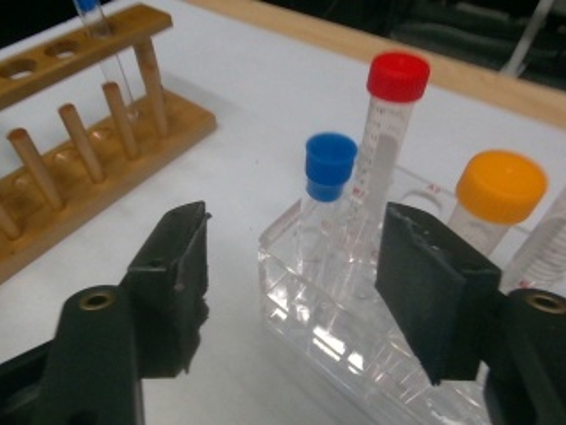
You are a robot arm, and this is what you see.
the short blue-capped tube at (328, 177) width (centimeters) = 1.4
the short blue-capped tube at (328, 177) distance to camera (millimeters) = 123
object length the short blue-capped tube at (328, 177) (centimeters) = 2.2
